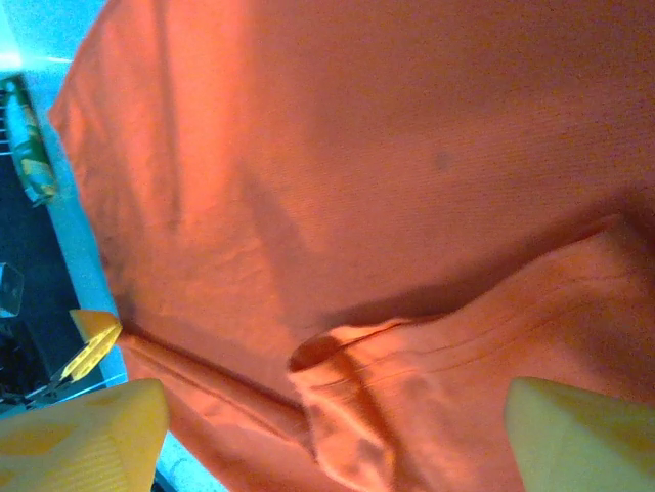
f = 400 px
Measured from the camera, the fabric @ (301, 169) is 16.7 cm away.
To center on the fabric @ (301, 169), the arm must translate left.
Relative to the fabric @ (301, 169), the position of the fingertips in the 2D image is lower.
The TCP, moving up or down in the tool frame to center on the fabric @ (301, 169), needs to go 2.8 cm up.
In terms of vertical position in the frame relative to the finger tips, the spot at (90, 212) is further up.
